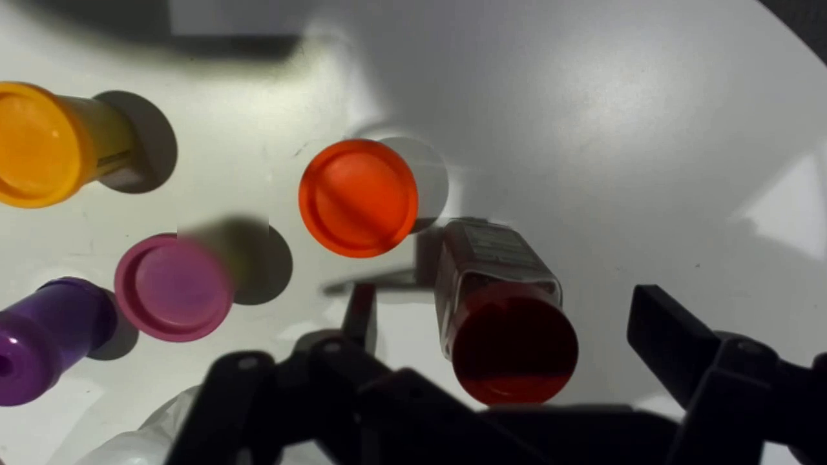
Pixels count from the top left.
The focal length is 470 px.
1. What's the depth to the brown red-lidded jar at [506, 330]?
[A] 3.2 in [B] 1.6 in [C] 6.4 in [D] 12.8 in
C
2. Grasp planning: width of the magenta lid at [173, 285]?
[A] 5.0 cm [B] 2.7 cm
A
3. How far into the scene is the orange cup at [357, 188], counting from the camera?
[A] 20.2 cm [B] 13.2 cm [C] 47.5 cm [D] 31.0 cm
A
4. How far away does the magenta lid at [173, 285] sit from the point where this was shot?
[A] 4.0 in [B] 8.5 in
B
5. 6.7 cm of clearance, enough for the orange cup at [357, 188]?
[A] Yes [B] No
A
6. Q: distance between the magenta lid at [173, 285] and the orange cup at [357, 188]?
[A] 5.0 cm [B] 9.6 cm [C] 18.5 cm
B
